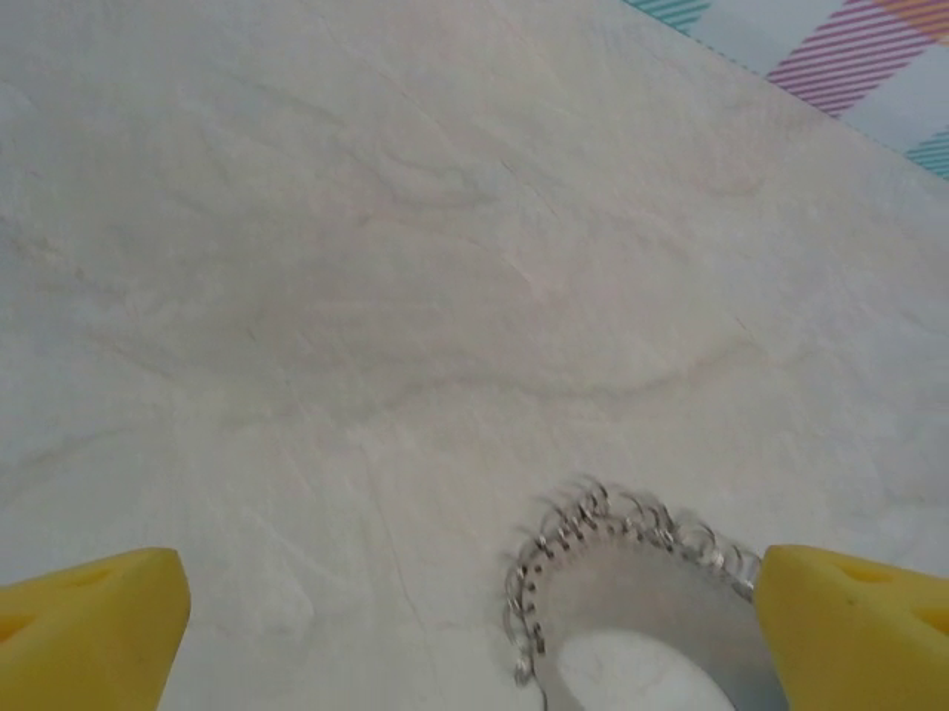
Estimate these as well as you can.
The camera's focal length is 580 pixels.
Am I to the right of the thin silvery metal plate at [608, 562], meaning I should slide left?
nope
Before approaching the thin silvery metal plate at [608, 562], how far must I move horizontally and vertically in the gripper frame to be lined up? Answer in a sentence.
Go 2.9 inches to the right and 6.1 inches down.
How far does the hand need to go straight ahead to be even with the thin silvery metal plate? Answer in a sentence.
That'd be 6.1 inches.
